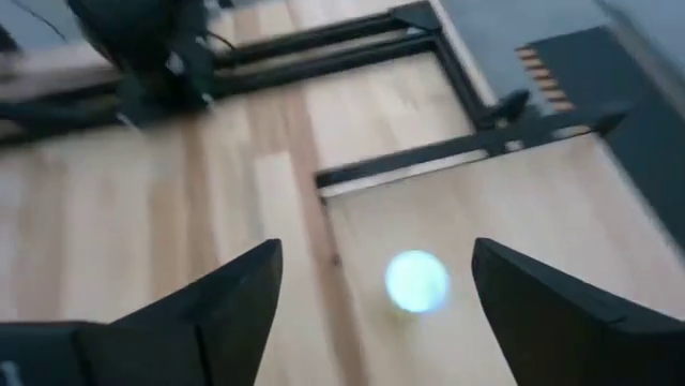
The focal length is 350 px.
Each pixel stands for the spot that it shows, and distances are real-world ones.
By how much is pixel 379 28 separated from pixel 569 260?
0.407 meters

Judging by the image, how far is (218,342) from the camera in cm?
6.5

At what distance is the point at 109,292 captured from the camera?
362mm

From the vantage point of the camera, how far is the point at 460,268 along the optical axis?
20.8cm

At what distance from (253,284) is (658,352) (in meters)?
0.073

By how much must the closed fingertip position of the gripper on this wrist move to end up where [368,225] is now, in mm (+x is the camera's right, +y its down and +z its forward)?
(4, 2, 113)

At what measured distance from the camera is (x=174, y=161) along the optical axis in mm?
428

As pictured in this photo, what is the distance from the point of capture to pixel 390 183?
23.4 centimetres

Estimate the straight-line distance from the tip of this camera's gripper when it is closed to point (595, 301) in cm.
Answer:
5.7

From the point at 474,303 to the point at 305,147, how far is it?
0.286 meters

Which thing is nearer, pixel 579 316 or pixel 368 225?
pixel 579 316

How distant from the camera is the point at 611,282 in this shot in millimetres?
199

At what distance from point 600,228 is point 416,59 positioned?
343 mm

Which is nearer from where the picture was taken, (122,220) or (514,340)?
(514,340)

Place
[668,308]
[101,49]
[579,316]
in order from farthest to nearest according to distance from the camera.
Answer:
[101,49] > [668,308] > [579,316]

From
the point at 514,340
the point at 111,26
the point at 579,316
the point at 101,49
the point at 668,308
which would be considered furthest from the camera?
the point at 101,49

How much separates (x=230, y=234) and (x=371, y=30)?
1.117 ft

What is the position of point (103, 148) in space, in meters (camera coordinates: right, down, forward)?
(-0.312, -0.059, 0.442)

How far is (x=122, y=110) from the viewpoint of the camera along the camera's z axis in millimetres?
429

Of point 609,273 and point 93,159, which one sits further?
point 93,159

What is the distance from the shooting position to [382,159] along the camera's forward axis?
20.7 cm

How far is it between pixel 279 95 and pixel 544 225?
0.360 meters

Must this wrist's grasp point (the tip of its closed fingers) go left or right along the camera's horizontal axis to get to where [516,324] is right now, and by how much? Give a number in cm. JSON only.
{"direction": "right", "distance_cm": 3.1}

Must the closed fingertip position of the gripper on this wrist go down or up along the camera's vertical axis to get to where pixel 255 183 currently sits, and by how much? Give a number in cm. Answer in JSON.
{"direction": "up", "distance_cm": 3.1}

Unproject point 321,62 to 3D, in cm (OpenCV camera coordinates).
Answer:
(-3.3, -17.9, 47.1)

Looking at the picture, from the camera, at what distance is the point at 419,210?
0.225m

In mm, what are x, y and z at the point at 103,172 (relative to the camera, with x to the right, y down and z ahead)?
(-301, -27, 427)
